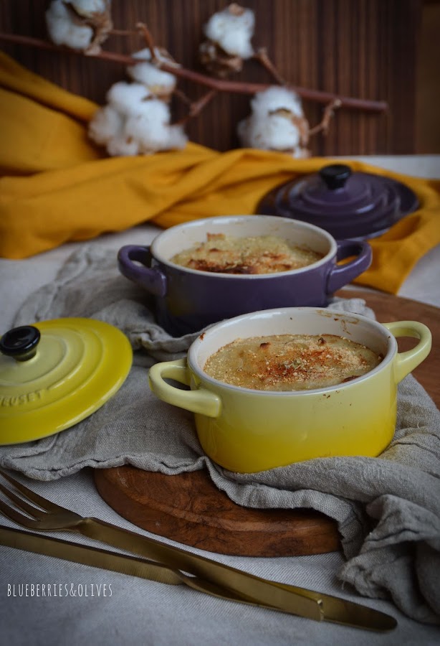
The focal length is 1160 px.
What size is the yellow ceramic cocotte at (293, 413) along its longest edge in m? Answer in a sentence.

That's around 0.125 metres.

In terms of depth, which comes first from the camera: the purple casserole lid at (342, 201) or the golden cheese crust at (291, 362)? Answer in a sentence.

The golden cheese crust is nearer the lens.

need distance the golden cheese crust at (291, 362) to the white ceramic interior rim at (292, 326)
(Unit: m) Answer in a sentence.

I'd say 0.037 metres.

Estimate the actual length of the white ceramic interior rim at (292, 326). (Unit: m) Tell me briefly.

Around 0.101 metres, longest side.

